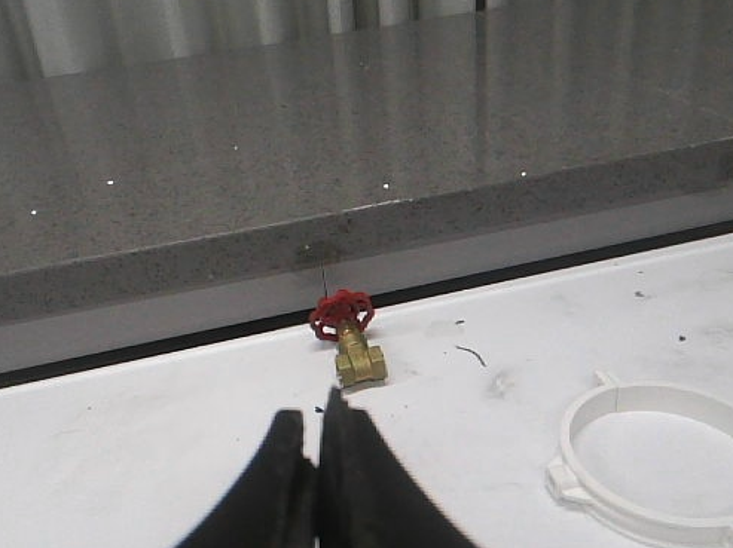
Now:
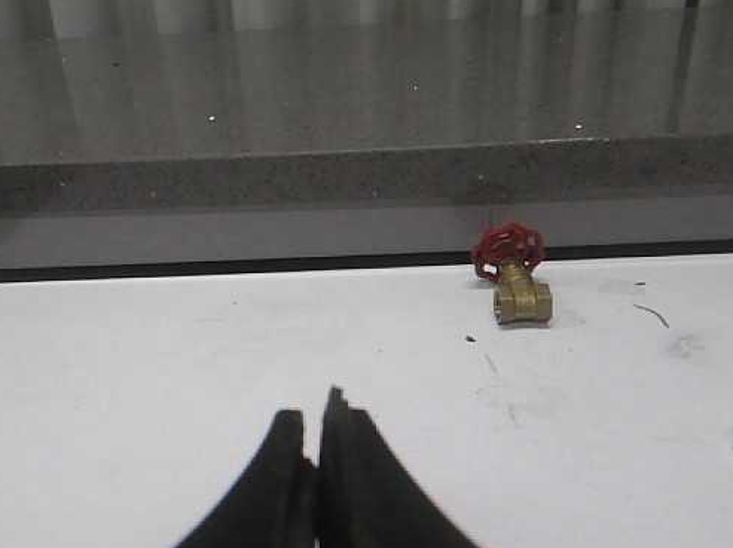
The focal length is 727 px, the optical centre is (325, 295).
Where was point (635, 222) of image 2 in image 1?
[449, 262]
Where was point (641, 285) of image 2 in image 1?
[460, 324]
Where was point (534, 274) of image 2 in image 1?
[368, 328]
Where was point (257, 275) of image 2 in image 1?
[109, 369]
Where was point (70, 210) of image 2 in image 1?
out of view
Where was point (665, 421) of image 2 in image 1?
[488, 469]
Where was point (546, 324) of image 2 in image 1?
[383, 381]
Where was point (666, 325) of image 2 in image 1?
[484, 365]
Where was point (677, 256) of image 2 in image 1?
[488, 286]
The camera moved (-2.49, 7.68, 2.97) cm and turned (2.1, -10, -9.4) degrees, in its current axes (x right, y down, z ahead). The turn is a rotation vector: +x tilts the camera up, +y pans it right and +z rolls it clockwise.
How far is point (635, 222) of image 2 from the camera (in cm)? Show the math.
Match in image 1: (449, 262)
Lens distortion: small
With the camera's turn undone = (449, 262) rotated by (-2.1, 10, 9.4) degrees = (586, 320)
Shift in y = 320 - 222 = 98 px
Pixels from centre = 320 - 295 = 25 px
Depth = (focal length * move down - pixels from centre * move ahead) / shift = (727 * 7.68 - 25 * 2.97) / 98 = (5583.36 - 74.25) / 98 = 5509.11 / 98 = 56.2 cm
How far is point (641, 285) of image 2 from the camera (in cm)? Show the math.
Match in image 1: (460, 324)
Lens distortion: small
With the camera's turn undone = (460, 324) rotated by (-2.1, 10, 9.4) degrees = (588, 386)
Shift in y = 386 - 285 = 101 px
Pixels from centre = 386 - 295 = 91 px
Depth = (focal length * move down - pixels from centre * move ahead) / shift = (727 * 7.68 - 91 * 2.97) / 101 = (5583.36 - 270.27) / 101 = 5313.09 / 101 = 52.6 cm
